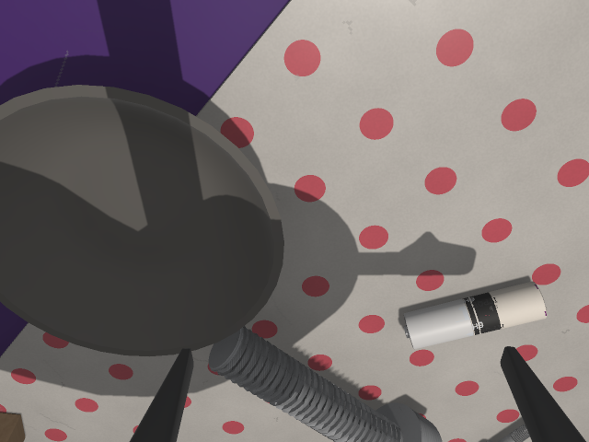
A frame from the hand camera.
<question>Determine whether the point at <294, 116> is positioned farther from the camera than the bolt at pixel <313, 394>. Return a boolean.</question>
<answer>false</answer>
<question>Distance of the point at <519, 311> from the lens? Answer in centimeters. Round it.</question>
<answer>19 cm</answer>
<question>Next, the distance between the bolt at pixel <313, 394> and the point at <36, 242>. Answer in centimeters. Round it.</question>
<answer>11 cm</answer>
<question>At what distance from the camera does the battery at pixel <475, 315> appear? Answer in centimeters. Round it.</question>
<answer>19 cm</answer>
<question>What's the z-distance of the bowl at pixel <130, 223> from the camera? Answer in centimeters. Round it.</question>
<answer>18 cm</answer>
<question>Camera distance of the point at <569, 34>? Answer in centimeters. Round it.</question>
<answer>14 cm</answer>
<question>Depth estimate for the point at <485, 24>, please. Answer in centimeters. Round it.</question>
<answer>14 cm</answer>
